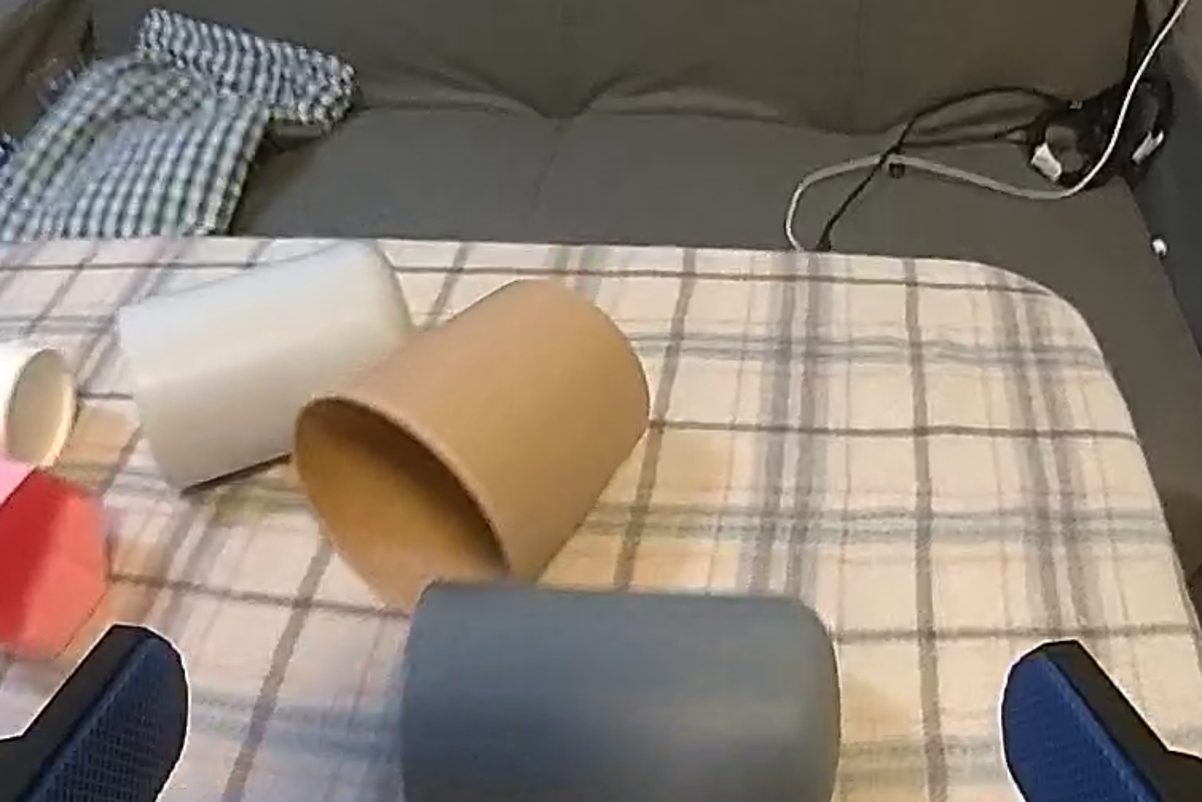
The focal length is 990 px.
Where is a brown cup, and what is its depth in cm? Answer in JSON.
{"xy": [474, 447], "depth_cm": 25.7}
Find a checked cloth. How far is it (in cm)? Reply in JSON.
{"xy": [155, 145], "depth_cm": 82.8}
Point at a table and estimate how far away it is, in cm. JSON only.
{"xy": [919, 434], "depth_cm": 36.0}
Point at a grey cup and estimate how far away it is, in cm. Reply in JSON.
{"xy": [616, 745], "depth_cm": 20.9}
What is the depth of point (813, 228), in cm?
80.8
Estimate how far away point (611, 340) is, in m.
0.310
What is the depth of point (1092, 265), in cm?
76.8
